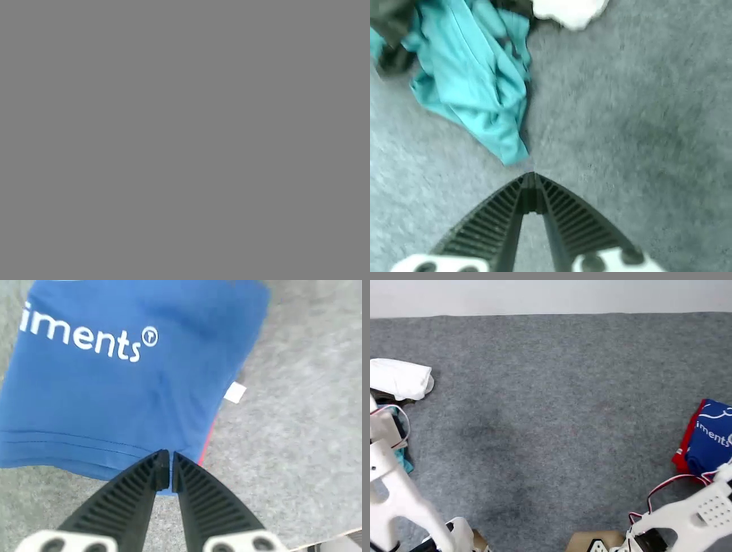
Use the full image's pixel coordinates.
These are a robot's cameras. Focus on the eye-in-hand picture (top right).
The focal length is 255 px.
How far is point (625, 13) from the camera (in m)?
0.285
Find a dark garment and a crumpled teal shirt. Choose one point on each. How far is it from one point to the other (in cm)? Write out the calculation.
Dark garment: at (389, 25), depth ~ 23.2 cm
Crumpled teal shirt: at (472, 79), depth ~ 25.2 cm
Difference across the image ~ 8.2 cm
Depth difference = 25.2 - 23.2 = 2.0 cm
Straight-line distance = sqrt(difference across the image**2 + depth difference**2) = sqrt(8.2**2 + 2.0**2) = 8.4 cm
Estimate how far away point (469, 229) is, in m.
0.090
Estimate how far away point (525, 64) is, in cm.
27.7
